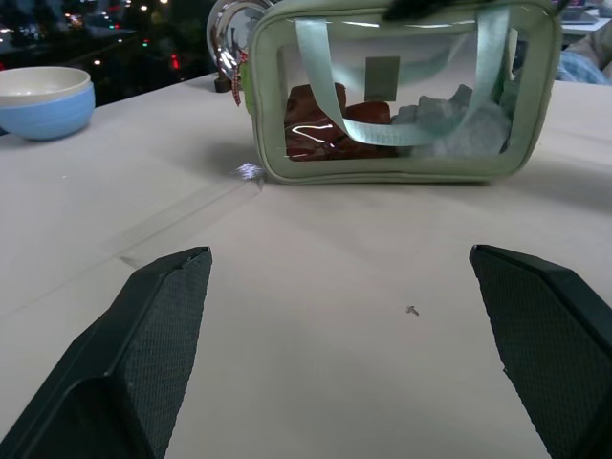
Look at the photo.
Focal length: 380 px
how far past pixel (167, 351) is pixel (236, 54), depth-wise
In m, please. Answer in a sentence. The front-to-back separation from pixel (167, 351) back to pixel (236, 54) is 0.582 m.
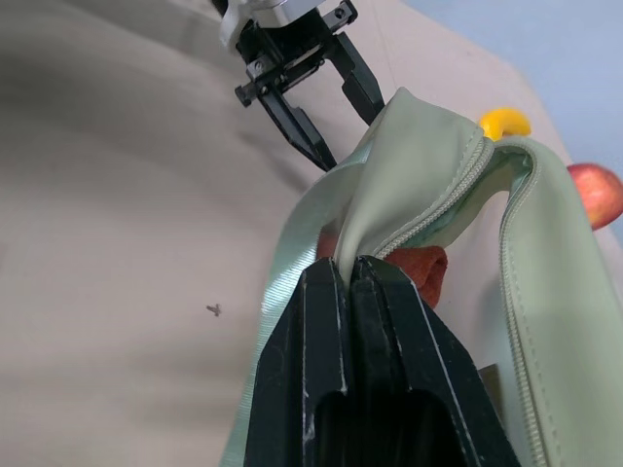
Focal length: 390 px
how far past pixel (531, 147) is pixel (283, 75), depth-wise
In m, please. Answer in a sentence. The front-to-back separation from pixel (531, 147) back to pixel (283, 75) is 0.131 m.
